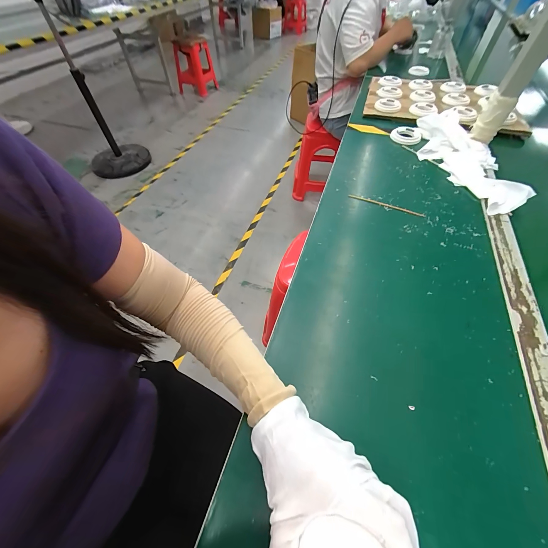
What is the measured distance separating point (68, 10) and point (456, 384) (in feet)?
8.04

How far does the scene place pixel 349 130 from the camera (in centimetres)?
70.8

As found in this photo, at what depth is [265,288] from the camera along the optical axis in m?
1.31

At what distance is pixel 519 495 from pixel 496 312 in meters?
0.21

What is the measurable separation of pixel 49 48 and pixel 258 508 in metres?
2.43

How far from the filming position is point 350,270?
1.301 ft

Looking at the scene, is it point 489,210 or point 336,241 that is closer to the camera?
point 336,241

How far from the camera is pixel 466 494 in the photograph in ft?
0.78

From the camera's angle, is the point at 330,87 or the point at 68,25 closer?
the point at 330,87

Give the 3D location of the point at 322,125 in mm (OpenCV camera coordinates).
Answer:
(276, -838, 1415)

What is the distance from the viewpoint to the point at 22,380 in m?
0.16

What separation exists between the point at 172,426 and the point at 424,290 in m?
0.47

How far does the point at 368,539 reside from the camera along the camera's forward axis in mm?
163

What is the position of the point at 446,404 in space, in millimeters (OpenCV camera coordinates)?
(195, 146, 281)

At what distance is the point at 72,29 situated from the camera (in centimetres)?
163.2

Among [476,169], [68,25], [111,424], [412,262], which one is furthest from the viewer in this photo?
[68,25]

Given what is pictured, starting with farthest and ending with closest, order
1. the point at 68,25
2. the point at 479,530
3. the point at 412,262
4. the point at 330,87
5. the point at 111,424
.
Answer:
the point at 68,25
the point at 330,87
the point at 412,262
the point at 111,424
the point at 479,530

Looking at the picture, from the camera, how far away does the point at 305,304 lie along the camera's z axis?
0.36 metres

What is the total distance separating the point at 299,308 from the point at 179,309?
159 mm

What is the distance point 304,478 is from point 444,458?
0.17m

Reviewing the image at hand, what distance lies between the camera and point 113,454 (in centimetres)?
31.2

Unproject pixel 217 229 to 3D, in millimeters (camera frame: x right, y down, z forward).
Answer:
(-350, -275, 1557)

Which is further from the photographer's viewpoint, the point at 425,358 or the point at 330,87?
the point at 330,87
